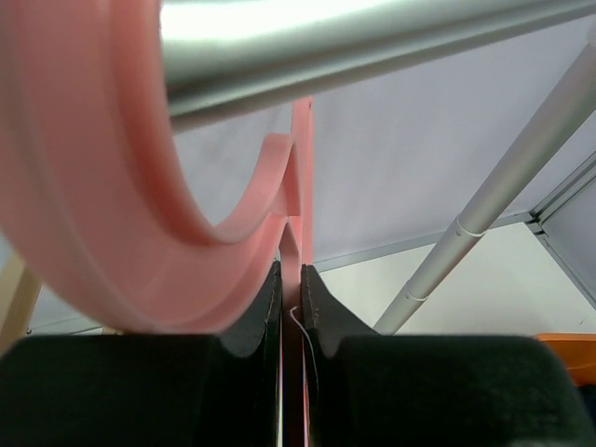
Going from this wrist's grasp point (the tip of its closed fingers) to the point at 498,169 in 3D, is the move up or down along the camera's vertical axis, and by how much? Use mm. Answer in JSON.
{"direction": "up", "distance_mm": 53}

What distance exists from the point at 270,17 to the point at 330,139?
1.084 feet

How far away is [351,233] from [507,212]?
0.393 metres

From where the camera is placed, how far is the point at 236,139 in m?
0.354

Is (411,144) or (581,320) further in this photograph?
(581,320)

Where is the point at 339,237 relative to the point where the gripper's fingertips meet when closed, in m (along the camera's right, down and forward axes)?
(0.068, -0.001, 0.450)

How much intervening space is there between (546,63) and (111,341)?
0.533m

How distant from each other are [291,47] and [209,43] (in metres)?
0.017

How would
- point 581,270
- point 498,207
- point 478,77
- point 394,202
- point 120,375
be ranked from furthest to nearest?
1. point 581,270
2. point 394,202
3. point 478,77
4. point 498,207
5. point 120,375

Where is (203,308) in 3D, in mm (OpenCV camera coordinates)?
(-22, 19, 84)

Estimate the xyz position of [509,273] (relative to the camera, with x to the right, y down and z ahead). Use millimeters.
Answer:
(396, 88, 678)

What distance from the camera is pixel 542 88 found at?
1.495 feet

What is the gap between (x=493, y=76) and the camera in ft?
1.336

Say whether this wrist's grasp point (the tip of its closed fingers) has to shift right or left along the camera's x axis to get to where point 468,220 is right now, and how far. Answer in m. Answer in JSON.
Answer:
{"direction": "right", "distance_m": 0.113}

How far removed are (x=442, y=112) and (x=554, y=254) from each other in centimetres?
51.0

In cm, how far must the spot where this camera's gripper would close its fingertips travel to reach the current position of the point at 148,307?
8.7

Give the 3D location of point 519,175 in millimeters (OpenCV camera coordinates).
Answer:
(118, -28, 194)

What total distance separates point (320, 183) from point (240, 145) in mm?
131

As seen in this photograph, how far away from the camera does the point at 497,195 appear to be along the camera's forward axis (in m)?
0.210

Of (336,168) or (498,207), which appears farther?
(336,168)

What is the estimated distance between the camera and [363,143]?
0.426m

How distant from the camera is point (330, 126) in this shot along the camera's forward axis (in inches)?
15.05

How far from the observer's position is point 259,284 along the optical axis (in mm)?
112

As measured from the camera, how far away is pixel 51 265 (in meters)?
0.053

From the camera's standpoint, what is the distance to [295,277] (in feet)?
0.419

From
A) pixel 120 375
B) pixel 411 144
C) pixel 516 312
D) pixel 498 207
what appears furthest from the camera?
pixel 516 312

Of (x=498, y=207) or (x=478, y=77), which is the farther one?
(x=478, y=77)
